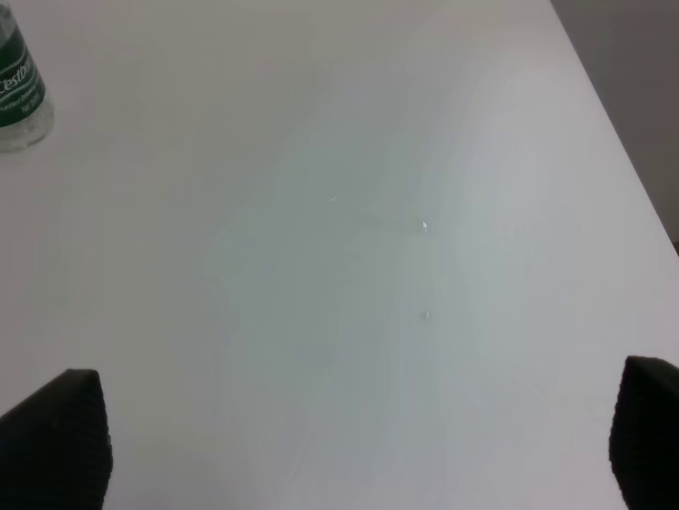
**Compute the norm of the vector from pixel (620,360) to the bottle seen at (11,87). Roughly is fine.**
14 inches

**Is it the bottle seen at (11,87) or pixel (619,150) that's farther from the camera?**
Pixel (619,150)

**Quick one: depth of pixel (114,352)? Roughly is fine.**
13 inches

